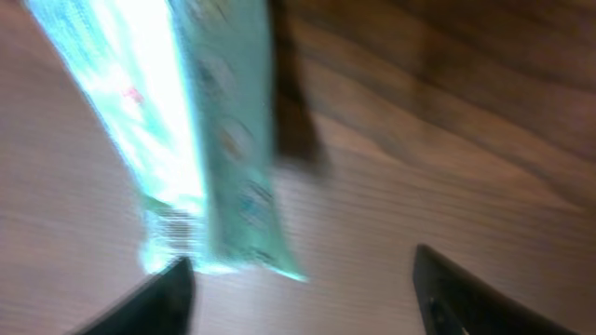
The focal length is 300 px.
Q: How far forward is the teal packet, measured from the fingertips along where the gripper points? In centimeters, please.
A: 1.0 centimeters
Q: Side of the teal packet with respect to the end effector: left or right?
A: left
